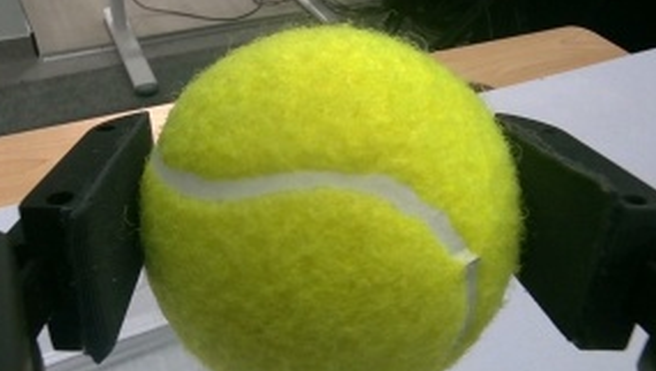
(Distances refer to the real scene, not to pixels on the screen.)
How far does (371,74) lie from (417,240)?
0.03 metres

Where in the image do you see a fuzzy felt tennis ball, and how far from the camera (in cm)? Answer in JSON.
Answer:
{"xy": [330, 215], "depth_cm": 7.4}

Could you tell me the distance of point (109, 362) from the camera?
0.24 m

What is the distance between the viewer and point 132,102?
1485mm

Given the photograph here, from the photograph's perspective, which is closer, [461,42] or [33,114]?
[33,114]

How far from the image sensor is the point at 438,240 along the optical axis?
0.08 metres

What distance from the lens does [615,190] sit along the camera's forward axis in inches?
3.20

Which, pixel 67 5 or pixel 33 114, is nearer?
pixel 33 114

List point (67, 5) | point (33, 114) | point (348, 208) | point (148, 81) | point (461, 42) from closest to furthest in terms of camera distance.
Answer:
point (348, 208), point (33, 114), point (148, 81), point (461, 42), point (67, 5)

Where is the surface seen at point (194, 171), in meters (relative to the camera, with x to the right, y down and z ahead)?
(-0.022, -0.002, 0.081)

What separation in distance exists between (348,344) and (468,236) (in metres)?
0.03

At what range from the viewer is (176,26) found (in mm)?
1856

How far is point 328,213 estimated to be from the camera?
0.243 feet

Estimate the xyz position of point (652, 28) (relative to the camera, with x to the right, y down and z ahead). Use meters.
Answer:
(0.792, -0.383, 1.288)

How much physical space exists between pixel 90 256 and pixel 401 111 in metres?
0.05

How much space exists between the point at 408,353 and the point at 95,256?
52mm

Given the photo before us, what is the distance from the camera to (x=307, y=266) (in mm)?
75

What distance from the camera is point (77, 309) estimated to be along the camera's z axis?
0.250 ft
